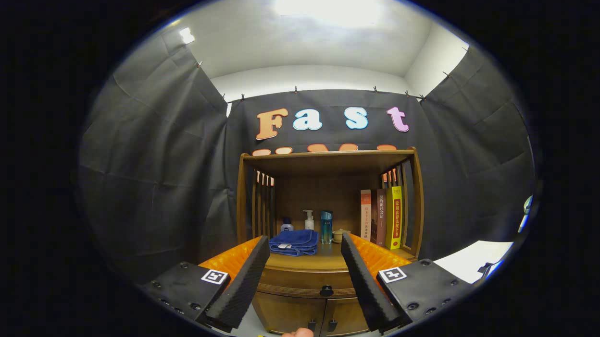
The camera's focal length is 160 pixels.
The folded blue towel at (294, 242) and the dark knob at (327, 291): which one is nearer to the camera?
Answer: The dark knob.
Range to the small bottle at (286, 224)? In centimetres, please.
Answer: I'd say 72.6 cm.
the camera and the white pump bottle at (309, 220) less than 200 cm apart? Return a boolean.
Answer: true
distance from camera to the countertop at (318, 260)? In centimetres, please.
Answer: The countertop at (318, 260) sits about 44.9 cm away.
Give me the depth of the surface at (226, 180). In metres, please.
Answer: Depth: 1.145 m.
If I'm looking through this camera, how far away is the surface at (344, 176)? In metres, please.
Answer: The surface at (344, 176) sits about 0.791 m away.
